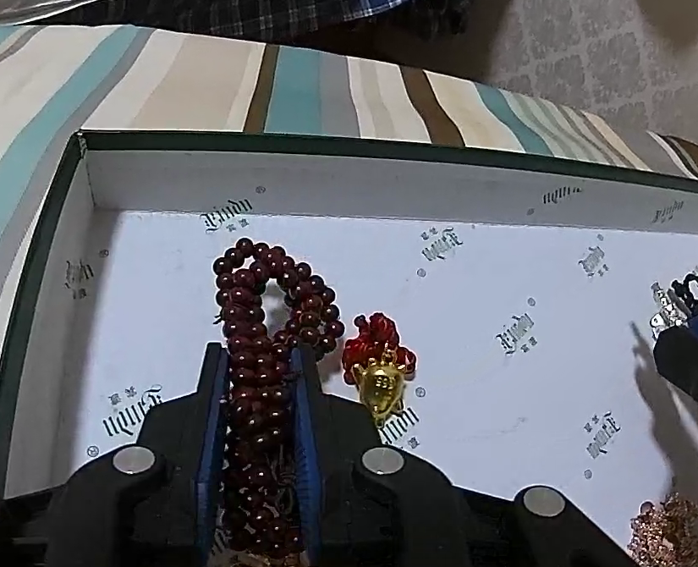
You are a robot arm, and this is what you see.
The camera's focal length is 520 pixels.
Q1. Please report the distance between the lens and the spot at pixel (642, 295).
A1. 7.9 inches

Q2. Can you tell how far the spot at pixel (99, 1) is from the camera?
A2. 13.4 inches

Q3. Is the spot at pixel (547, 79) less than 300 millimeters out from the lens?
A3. nope

